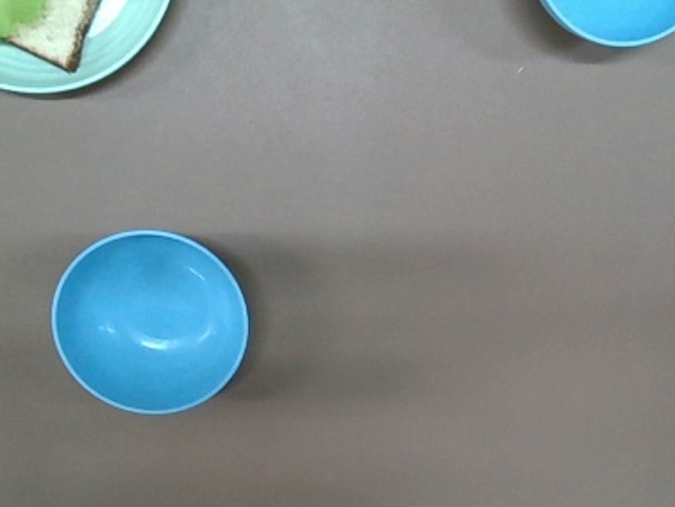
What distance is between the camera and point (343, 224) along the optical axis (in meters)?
0.535

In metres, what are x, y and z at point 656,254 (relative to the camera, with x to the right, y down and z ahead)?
(0.258, 0.001, 0.558)

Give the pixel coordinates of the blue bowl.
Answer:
(150, 325)

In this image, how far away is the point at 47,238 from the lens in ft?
1.706

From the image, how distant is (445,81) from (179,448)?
0.357 meters

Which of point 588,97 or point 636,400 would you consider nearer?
point 588,97

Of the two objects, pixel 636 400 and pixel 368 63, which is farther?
pixel 636 400

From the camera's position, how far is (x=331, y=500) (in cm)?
57.7

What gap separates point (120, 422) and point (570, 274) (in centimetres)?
38.2

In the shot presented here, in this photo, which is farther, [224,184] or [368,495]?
[368,495]

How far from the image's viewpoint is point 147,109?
1.670 ft

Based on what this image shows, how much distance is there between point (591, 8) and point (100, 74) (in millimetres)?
348

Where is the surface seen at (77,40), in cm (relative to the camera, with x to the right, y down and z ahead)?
(-17.5, -14.3, 47.9)

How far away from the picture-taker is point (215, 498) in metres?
0.569

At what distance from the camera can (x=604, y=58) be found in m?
0.527

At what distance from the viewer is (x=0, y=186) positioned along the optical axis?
51.1 cm

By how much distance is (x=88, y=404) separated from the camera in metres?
0.545

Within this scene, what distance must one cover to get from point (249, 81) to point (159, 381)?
23.0 centimetres
